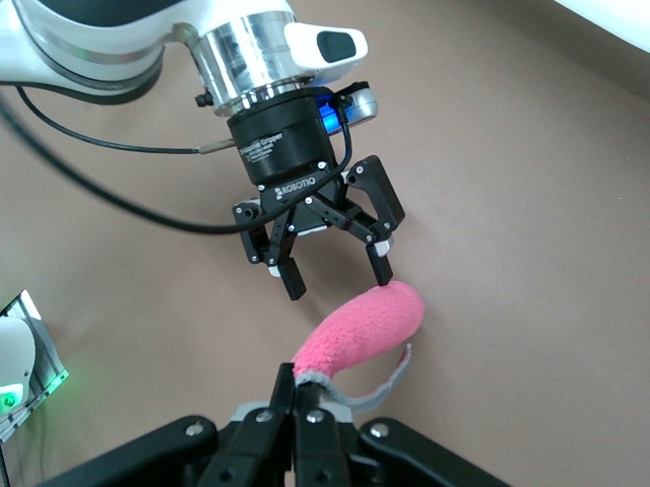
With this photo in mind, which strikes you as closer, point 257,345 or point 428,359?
point 428,359

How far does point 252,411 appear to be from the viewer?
12.1cm

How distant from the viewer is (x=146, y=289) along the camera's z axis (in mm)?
638

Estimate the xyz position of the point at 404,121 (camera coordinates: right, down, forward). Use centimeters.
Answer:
(11.1, -17.9, 56.6)

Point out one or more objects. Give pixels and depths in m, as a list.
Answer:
- towel [366,324]: 0.187 m

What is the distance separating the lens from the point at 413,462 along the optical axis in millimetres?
96

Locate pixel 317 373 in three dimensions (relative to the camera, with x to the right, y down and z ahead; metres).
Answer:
(-0.004, 0.049, 0.148)

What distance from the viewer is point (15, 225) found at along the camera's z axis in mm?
756

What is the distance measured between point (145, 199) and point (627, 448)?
74.7 centimetres

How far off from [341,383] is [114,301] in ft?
1.339

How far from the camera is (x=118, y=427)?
60.5 centimetres

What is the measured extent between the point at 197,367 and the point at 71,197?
41.8cm

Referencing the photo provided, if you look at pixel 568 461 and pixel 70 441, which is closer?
pixel 568 461

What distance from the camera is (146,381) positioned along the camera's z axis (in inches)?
23.83

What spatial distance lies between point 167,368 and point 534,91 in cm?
66.0

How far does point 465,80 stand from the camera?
1.811 feet

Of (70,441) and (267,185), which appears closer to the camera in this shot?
(267,185)

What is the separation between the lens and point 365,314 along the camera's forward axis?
7.66 inches
